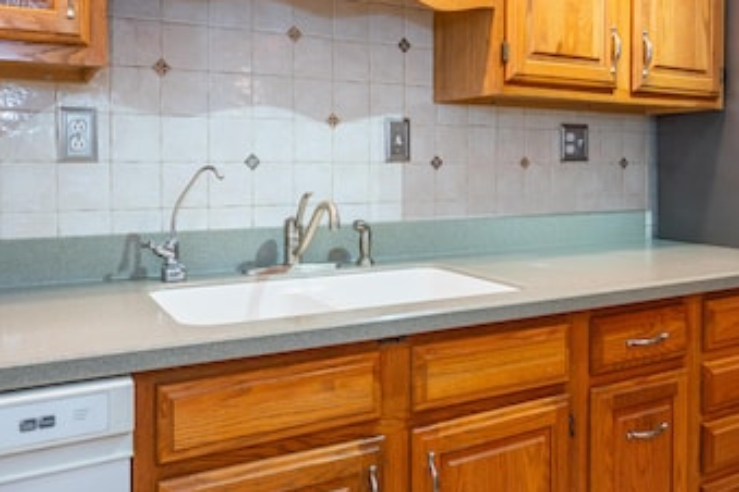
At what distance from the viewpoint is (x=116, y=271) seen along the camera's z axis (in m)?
1.70

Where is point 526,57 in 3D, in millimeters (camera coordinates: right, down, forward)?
(409, -491, 1767)

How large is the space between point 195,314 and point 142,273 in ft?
0.65

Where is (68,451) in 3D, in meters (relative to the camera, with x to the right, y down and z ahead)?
(-0.42, 0.29, 1.13)

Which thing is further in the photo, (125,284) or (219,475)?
(125,284)

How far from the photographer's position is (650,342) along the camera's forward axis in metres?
1.59

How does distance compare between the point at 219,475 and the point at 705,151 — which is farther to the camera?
the point at 705,151

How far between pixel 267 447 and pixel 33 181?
818 millimetres

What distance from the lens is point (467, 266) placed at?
186cm

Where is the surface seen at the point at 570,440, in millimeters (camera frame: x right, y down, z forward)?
(435, 416, 1527)

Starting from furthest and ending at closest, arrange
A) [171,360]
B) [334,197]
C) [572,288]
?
[334,197]
[572,288]
[171,360]

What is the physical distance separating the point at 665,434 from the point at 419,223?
0.84m

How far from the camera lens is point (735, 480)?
1.78m

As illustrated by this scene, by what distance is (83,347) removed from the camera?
114 centimetres

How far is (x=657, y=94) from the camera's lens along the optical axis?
1973 millimetres

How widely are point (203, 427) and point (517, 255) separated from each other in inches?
44.5

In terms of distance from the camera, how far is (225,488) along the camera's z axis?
48.4 inches

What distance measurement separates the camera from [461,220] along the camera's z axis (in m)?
2.07

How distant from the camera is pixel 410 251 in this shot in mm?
1997

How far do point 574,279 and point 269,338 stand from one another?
76cm

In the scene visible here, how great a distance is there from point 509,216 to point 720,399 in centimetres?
78

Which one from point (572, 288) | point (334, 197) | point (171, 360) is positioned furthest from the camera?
point (334, 197)

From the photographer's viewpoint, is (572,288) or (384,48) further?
(384,48)
